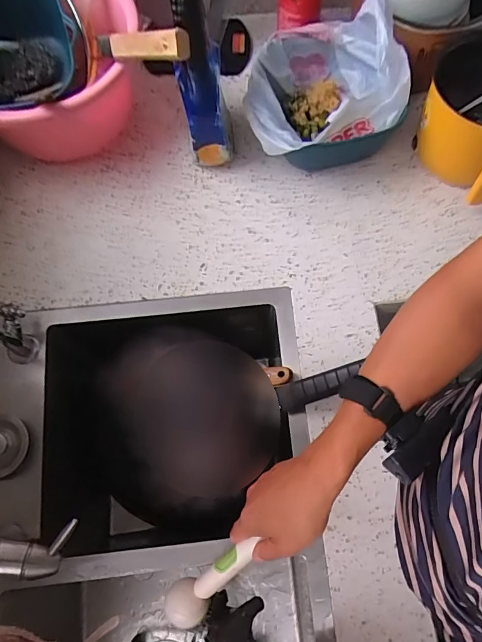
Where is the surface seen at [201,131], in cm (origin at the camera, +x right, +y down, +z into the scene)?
(-4.7, -25.0, 63.1)

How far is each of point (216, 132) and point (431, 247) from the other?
0.356 metres

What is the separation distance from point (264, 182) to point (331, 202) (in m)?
0.111

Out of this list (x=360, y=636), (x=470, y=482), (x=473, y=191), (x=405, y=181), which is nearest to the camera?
(x=470, y=482)

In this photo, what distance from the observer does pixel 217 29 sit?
817 mm

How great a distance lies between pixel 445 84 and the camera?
0.647 metres

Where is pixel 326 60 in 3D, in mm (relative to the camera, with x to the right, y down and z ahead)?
(143, -394, 717)

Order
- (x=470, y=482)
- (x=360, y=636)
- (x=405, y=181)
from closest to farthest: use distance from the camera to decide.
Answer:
(x=470, y=482)
(x=360, y=636)
(x=405, y=181)

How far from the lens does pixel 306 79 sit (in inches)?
28.23

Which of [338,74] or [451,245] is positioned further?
[338,74]

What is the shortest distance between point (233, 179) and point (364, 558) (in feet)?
1.926

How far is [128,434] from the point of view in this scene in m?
0.541

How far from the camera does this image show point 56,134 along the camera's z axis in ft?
2.084

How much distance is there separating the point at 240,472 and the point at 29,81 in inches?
25.26

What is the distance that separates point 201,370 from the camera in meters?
0.542

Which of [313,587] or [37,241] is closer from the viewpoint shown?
[313,587]

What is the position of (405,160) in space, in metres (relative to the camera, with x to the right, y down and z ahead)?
(0.274, -0.251, 0.702)

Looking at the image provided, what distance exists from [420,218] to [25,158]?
61.8cm

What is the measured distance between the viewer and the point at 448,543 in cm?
29.6

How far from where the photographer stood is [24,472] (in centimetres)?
54.0

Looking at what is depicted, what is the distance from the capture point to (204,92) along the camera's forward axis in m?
0.600

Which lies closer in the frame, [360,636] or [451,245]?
[360,636]

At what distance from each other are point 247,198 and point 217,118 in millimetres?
114
